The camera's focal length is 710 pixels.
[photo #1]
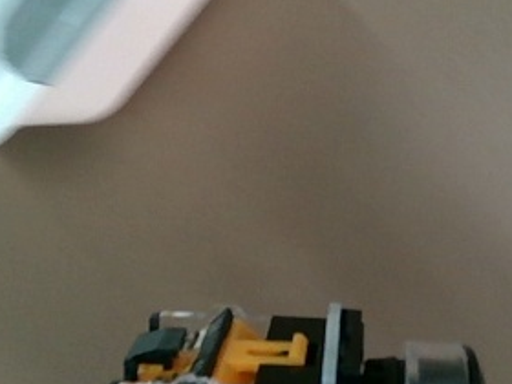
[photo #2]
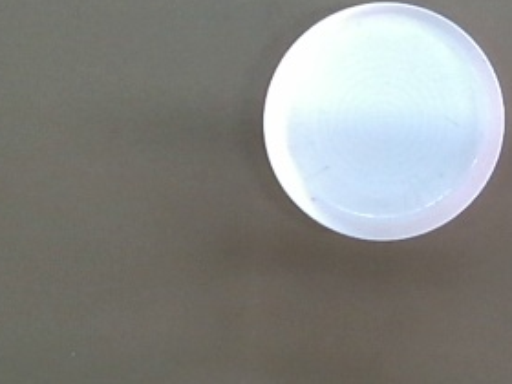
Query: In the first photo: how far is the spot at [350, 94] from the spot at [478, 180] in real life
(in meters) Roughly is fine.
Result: The spot at [350, 94] lies at a distance from the spot at [478, 180] of about 0.10 m.
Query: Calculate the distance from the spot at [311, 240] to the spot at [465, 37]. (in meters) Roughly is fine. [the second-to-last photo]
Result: The direct distance between the spot at [311, 240] and the spot at [465, 37] works out to 0.17 m.
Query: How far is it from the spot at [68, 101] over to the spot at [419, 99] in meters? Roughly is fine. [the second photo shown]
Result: The vector from the spot at [68, 101] to the spot at [419, 99] has a length of 0.27 m.
